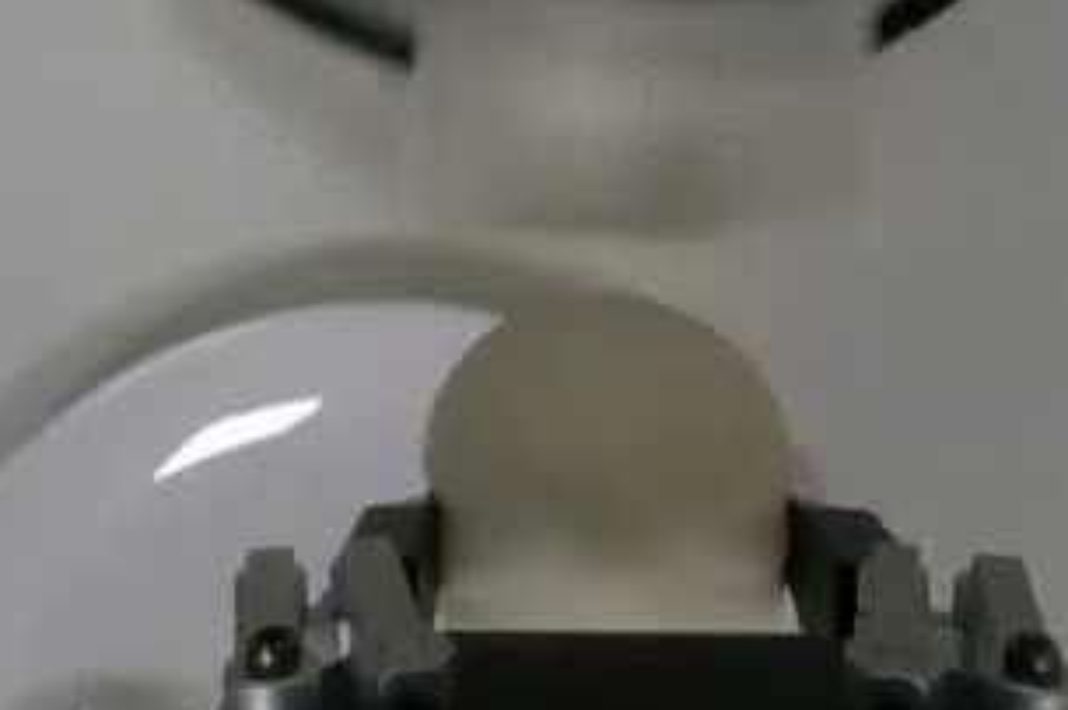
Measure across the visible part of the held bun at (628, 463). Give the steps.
True size ≈ 7.2 cm
Opposite edges: (425, 463), (796, 463)
Apparent size = 796 − 425 = 371 px
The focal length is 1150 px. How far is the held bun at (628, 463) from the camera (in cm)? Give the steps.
Depth = focal length × true size ÷ apparent size = 1150 × 7.2 ÷ 371 = 22.3 cm
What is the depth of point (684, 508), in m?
0.210
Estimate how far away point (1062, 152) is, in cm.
43.3
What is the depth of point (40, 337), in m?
0.370
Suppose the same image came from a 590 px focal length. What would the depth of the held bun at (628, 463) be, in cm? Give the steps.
Depth = focal length × true size ÷ apparent size = 590 × 7.2 ÷ 371 = 11.5 cm
